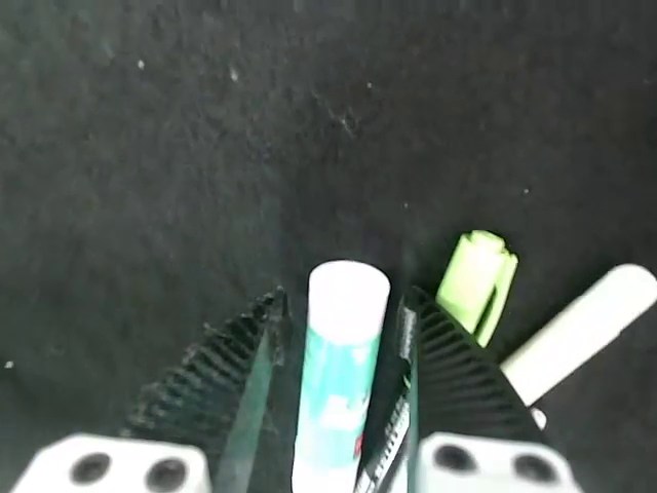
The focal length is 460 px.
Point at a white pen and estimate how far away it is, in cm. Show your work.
Position in the image: (580, 329)
Opposite edges: (563, 308), (599, 351)
Size in the image = √((599 - 563)² + (351 - 308)²) = 56 px
Physical size ≈ 1.5 cm
Distance = focal length · physical size / size in the image = 460 · 1.5 / 56 = 12.3 cm
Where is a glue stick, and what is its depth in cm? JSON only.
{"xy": [331, 390], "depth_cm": 12.9}
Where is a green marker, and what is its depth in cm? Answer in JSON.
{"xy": [478, 272], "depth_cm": 11.8}
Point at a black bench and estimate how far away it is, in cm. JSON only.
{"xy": [205, 123], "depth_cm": 10.7}
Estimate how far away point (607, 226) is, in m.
0.12
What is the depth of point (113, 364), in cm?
14.6
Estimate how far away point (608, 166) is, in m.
0.11
